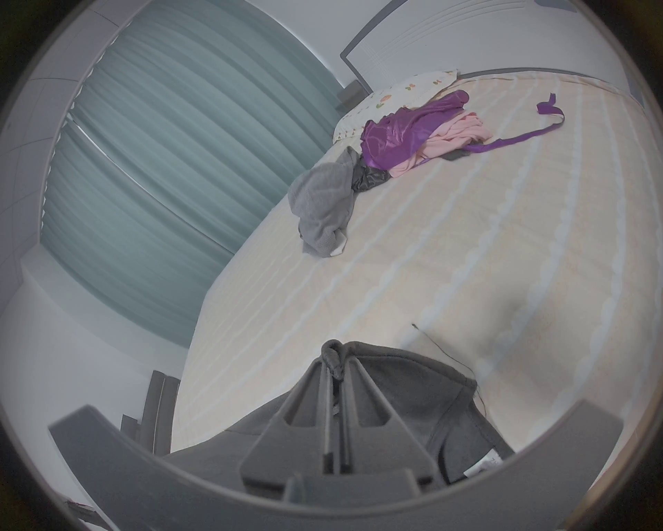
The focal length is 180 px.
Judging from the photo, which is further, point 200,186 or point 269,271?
point 200,186

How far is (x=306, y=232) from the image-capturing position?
13.88 inches

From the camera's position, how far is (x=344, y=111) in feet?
3.850

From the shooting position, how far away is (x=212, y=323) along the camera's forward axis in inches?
28.17

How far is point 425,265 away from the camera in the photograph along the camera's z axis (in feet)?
0.674

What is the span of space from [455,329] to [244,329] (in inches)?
18.61

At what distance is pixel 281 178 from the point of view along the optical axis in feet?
4.341

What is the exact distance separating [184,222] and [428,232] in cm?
171.1

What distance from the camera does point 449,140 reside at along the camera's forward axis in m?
0.262

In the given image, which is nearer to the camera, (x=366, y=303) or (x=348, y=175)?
(x=366, y=303)

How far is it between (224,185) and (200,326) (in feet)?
3.383

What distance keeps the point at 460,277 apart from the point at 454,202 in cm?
12.2

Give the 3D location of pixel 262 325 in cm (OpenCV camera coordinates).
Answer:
(-16.1, 13.8, 39.2)

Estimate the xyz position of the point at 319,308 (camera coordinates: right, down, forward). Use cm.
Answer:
(-1.9, 7.1, 29.2)

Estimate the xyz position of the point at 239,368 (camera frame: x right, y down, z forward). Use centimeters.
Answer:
(-21.6, 24.1, 35.8)

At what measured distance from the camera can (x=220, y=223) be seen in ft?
4.372

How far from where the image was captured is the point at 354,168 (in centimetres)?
41.4

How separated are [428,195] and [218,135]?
1493 mm

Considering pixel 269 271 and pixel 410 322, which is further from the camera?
pixel 269 271

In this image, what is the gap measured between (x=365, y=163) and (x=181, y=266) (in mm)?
1797

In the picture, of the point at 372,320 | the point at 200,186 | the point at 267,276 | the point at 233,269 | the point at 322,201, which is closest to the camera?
the point at 372,320

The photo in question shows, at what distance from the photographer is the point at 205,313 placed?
3.091 feet

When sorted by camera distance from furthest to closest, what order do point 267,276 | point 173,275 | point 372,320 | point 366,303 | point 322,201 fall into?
point 173,275, point 267,276, point 322,201, point 366,303, point 372,320
